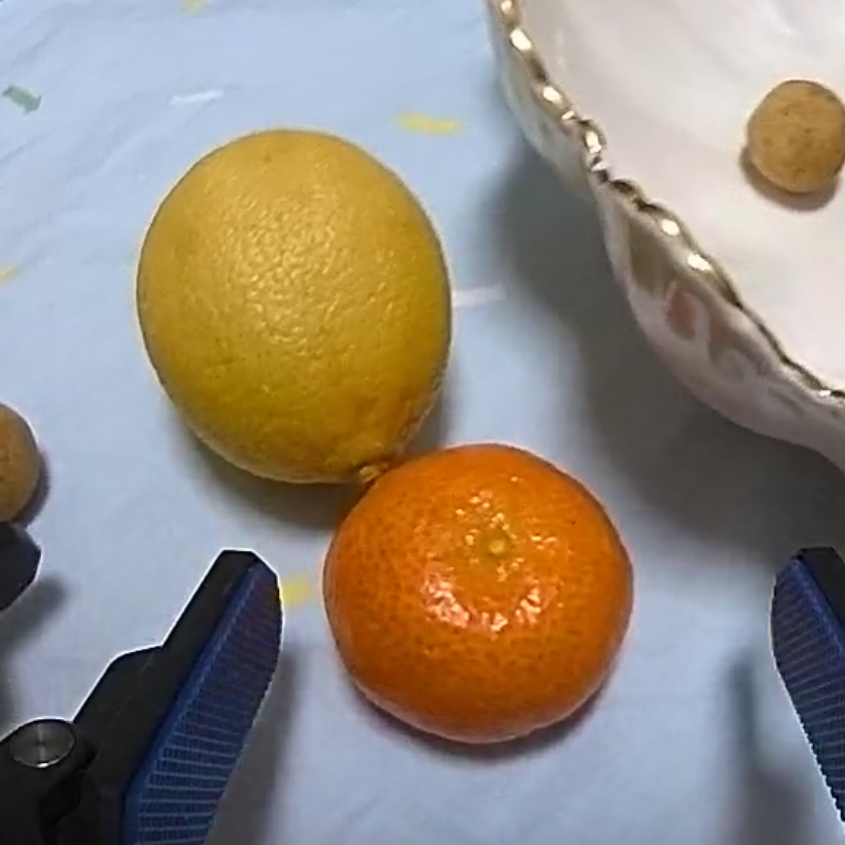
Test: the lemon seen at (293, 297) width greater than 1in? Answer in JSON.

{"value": true}

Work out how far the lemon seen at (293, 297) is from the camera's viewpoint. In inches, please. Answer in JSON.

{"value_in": 5.1}

